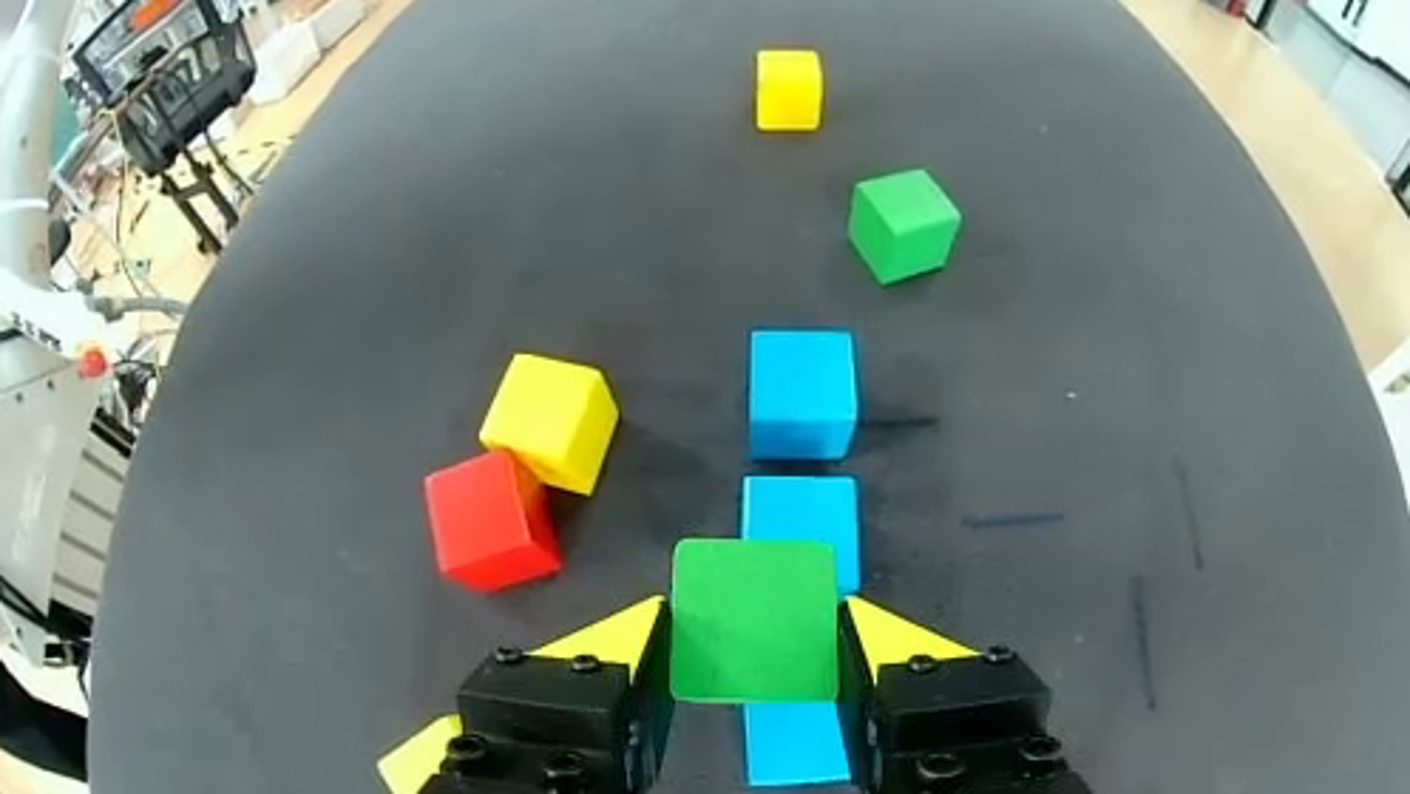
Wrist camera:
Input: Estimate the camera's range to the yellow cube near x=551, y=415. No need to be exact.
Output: Its depth is about 17 centimeters.
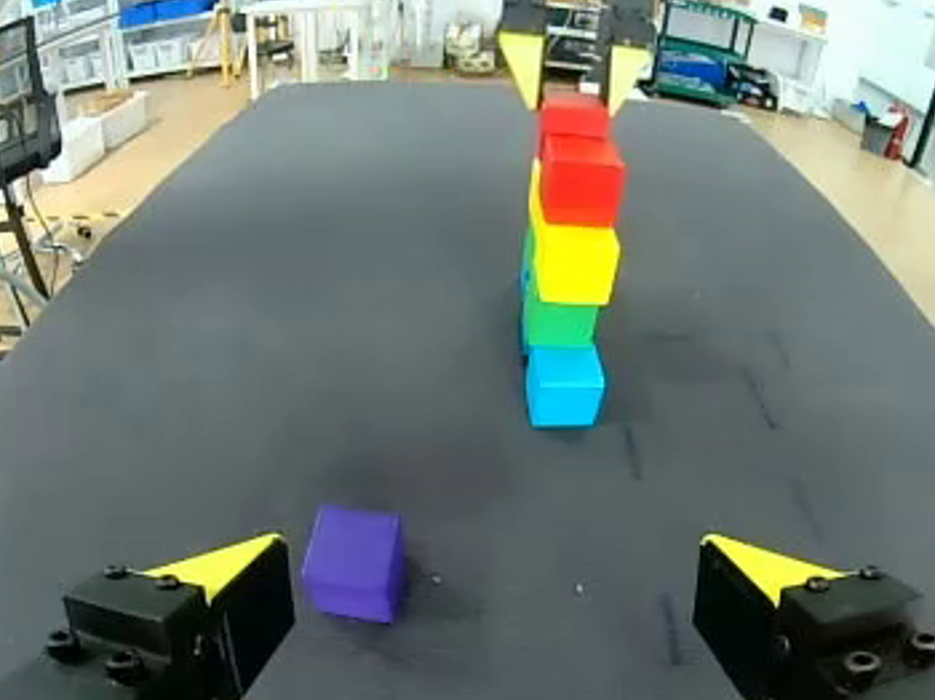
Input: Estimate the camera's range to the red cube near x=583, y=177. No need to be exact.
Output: Its depth is about 22 centimeters.
